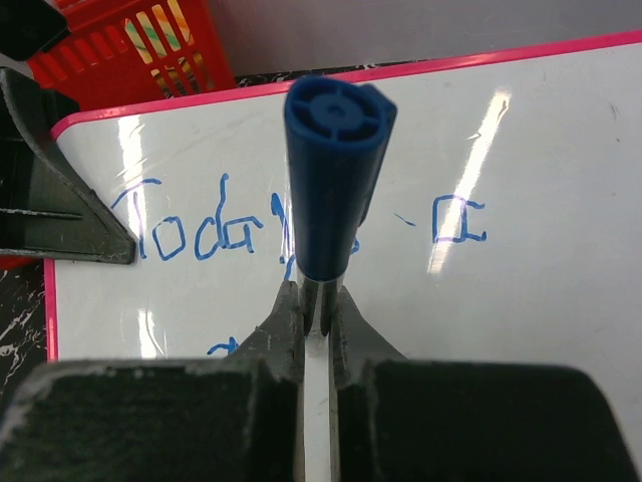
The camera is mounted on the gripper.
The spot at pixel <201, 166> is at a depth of 21.1 cm.
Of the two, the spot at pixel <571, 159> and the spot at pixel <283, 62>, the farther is the spot at pixel <283, 62>.
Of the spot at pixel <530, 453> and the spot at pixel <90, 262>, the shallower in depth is the spot at pixel <530, 453>.
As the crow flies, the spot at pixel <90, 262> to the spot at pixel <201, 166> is 8.2 cm.
